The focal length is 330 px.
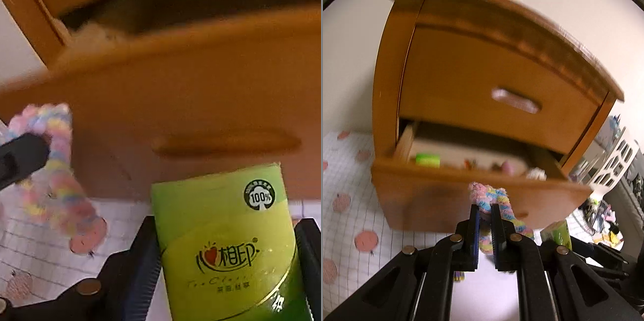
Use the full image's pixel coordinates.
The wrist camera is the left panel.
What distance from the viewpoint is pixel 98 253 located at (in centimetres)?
47.8

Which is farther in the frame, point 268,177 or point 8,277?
point 8,277

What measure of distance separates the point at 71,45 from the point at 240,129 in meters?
0.232

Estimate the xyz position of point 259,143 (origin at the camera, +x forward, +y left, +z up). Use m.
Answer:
(0.195, -0.060, 0.010)

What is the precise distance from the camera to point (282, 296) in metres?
0.093

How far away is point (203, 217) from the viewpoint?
4.09 inches

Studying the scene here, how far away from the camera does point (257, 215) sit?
100 millimetres

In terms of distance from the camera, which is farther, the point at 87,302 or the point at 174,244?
the point at 174,244

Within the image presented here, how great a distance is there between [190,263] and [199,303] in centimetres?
1.4

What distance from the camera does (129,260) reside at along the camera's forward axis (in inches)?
3.69

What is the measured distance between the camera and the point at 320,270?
0.260 ft

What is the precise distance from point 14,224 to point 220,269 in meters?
0.598

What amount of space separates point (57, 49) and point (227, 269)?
1.038 feet

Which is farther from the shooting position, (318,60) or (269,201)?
(318,60)

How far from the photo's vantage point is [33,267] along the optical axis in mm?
513

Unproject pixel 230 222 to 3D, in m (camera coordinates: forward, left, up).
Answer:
(0.101, -0.021, -0.020)

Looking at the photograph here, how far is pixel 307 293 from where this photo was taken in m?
0.089
